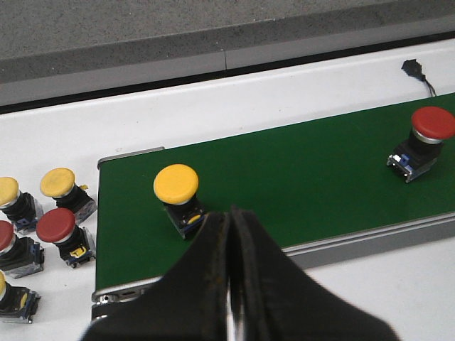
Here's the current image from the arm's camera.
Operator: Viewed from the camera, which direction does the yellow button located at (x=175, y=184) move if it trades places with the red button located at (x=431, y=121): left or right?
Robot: Right.
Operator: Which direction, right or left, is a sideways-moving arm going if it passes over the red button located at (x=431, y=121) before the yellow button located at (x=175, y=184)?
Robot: Left.
